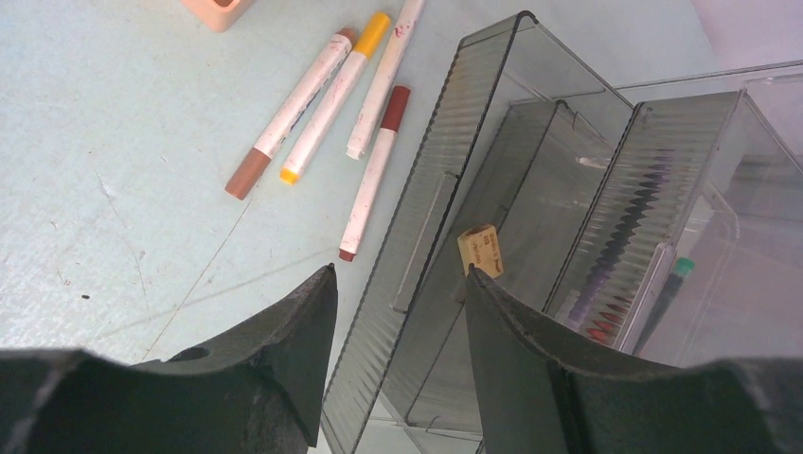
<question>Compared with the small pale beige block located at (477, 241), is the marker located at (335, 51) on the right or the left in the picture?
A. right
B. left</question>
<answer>B</answer>
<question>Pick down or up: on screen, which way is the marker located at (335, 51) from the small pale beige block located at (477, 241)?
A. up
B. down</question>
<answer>A</answer>
